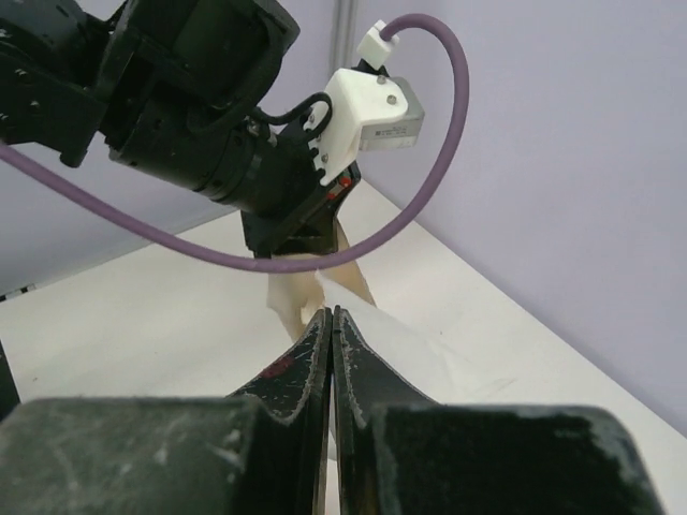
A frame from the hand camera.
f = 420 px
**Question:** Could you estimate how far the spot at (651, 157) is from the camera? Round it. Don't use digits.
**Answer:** Twenty inches.

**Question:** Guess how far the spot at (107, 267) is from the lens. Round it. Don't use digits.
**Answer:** Twenty-seven inches.

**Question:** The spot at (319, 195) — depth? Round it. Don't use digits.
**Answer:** Ten inches.

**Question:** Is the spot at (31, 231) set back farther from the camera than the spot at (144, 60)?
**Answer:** Yes.

